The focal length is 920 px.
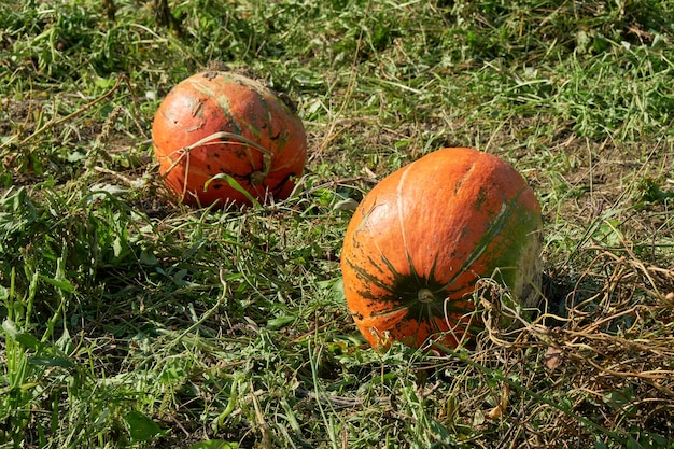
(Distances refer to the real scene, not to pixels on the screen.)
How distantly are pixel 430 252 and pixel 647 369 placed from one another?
31.0 inches

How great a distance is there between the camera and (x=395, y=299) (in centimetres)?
322

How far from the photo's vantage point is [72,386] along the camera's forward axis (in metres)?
2.90

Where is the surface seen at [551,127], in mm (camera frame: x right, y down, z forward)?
(1265, -571, 5430)

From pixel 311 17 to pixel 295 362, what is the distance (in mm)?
4139

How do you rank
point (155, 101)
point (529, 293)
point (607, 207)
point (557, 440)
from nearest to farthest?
point (557, 440) < point (529, 293) < point (607, 207) < point (155, 101)

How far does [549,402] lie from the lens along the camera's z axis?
2.71 m

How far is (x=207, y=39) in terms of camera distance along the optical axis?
6.70 meters

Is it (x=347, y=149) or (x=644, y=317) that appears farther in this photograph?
(x=347, y=149)

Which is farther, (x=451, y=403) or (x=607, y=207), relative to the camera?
(x=607, y=207)

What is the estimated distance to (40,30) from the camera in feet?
21.8

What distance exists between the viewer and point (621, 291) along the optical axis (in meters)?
3.00

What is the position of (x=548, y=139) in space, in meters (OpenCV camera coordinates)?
(1.23, -0.49, 5.36)

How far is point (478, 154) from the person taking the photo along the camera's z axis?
11.2 ft

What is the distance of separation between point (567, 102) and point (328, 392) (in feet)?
10.1

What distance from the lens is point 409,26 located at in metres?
6.57

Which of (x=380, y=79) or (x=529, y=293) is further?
(x=380, y=79)

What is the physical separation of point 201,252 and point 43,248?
67 centimetres

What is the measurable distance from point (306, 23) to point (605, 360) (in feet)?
15.2

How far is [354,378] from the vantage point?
3.26 meters

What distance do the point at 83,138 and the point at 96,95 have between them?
677 millimetres

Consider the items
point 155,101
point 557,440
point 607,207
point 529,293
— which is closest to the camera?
point 557,440

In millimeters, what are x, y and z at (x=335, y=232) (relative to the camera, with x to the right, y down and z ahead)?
(-8, 35, 4285)
